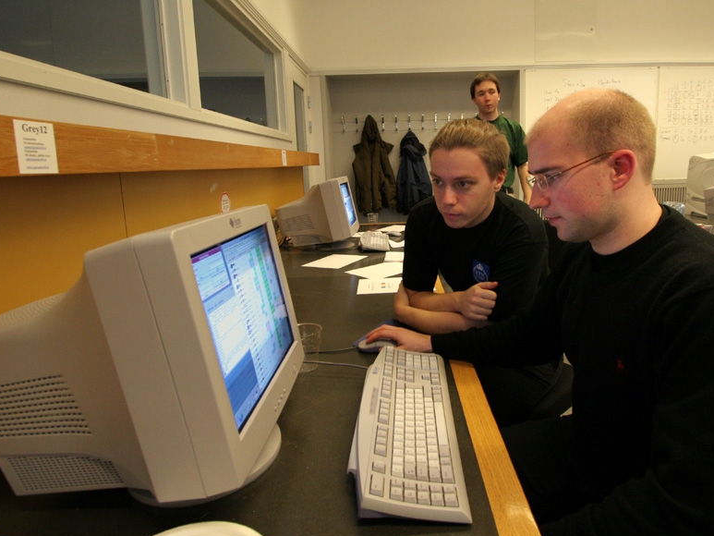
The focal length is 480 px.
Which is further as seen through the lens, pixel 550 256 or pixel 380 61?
pixel 380 61

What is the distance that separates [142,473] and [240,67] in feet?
17.2

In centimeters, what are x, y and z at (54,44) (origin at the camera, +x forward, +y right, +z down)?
(403, -251, -185)

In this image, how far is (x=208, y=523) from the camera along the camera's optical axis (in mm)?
546

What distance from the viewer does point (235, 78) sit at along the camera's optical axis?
6.35 meters

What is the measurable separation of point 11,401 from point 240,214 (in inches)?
15.7

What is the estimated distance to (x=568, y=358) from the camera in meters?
1.04

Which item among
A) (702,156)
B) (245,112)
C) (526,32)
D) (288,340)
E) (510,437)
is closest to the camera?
(288,340)

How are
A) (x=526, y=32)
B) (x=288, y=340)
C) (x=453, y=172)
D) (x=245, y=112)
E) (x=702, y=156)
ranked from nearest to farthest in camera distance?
(x=288, y=340), (x=453, y=172), (x=702, y=156), (x=526, y=32), (x=245, y=112)

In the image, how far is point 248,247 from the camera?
0.81 metres

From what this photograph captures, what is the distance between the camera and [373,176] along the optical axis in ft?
15.5

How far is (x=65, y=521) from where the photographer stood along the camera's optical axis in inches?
25.9

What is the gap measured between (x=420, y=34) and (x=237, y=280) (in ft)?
14.4

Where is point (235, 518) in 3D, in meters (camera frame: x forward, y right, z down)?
(0.64, -0.16, 0.33)

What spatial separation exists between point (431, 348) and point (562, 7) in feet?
14.7

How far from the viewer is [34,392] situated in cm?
63

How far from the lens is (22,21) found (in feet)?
11.3

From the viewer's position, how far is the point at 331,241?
269 cm

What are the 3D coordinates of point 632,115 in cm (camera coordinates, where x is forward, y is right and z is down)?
(83, 48, -26)

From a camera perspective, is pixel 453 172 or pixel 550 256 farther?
pixel 550 256

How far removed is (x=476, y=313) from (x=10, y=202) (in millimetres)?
1090

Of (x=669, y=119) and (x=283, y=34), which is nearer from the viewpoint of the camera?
(x=283, y=34)

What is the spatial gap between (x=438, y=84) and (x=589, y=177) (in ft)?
14.1
